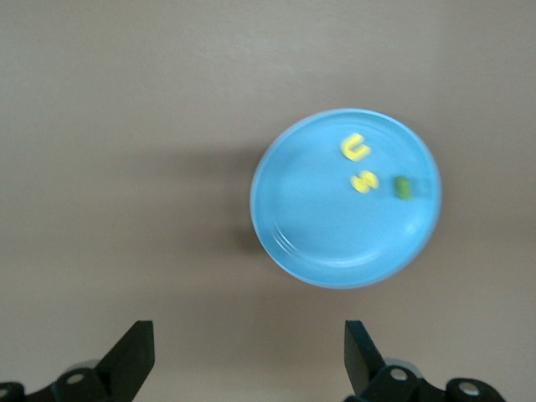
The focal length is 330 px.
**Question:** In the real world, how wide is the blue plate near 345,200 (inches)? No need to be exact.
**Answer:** 8

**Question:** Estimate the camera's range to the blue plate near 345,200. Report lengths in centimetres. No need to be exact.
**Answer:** 35

